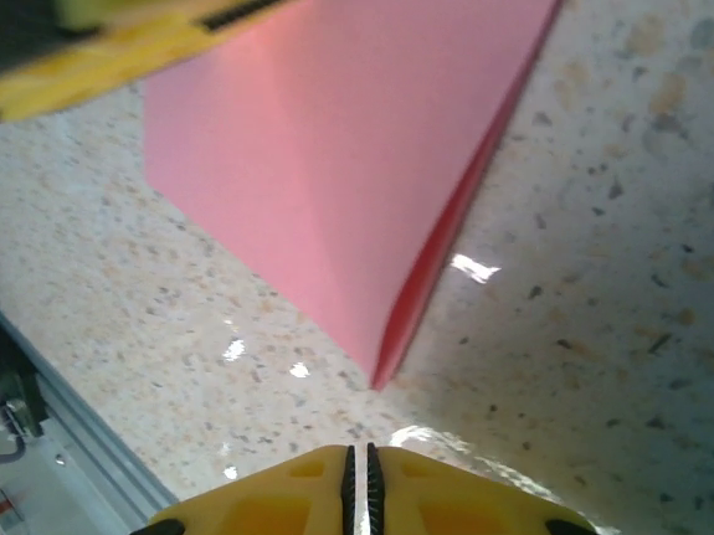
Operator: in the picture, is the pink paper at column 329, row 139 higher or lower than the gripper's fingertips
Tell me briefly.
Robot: The pink paper at column 329, row 139 is higher in the picture.
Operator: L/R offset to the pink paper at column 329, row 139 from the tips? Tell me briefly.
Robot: Approximately 0.6 centimetres to the left.
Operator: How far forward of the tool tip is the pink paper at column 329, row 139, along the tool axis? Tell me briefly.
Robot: 2.6 centimetres along the approach axis.
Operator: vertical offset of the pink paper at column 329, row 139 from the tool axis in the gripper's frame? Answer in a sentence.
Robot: You'd move 5.7 centimetres up.
